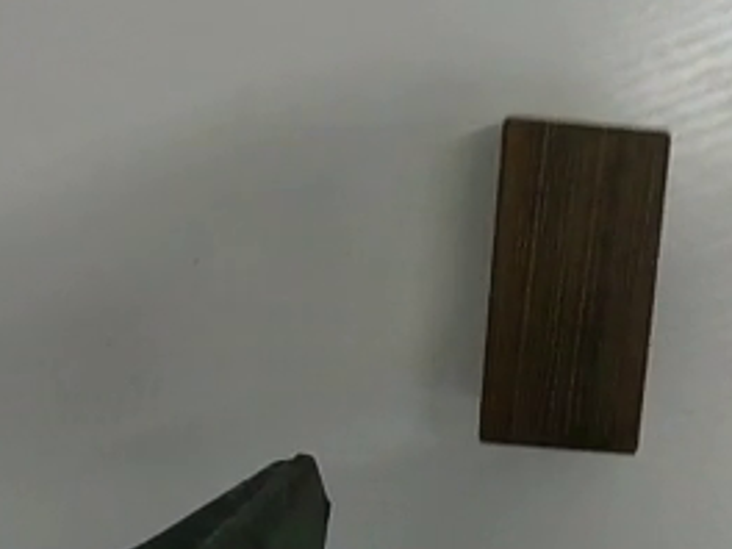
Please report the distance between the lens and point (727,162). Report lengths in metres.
0.211 metres.

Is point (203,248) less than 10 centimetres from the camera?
No.

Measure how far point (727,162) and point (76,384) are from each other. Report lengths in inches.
5.6 inches.

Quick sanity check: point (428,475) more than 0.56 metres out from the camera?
No.

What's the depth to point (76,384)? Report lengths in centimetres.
24.0 centimetres.

